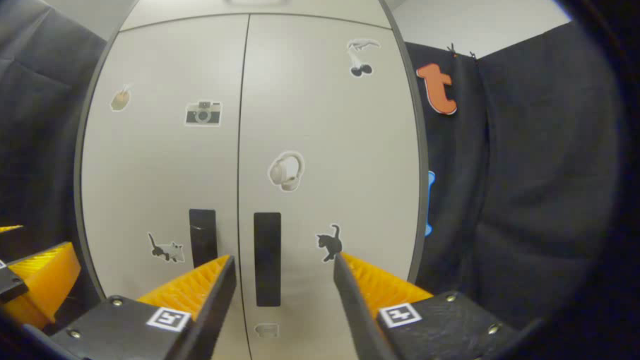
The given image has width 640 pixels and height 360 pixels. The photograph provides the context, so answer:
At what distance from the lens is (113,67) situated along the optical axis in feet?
0.643

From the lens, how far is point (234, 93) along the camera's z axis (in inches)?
9.33

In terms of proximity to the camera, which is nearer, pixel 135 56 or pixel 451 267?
pixel 135 56

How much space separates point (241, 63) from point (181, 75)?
8.3 cm

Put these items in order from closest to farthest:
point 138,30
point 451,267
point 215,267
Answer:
point 215,267 < point 138,30 < point 451,267

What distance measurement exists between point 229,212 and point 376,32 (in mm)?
366

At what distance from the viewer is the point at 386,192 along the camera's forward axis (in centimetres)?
26.5

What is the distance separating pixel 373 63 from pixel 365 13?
13.6 cm

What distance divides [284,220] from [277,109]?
0.144m

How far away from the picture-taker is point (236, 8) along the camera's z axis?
241mm

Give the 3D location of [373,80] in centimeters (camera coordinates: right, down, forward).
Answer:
(7.7, -14.9, 27.1)

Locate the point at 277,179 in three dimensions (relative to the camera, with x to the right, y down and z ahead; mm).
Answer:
(-45, 0, 240)

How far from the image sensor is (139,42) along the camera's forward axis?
206 millimetres

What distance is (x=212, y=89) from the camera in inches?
9.12

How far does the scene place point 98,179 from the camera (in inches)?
7.55

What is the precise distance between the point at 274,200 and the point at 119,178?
204 millimetres

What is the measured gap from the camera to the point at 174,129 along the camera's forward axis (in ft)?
0.722

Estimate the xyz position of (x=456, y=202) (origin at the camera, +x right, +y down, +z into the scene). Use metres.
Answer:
(0.543, 0.111, 0.775)

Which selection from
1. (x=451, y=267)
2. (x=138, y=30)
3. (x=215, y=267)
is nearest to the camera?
(x=215, y=267)

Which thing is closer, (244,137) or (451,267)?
(244,137)

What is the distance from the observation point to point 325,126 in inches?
10.03

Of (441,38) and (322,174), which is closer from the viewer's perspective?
(322,174)

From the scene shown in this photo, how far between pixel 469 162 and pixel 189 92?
93.9 cm
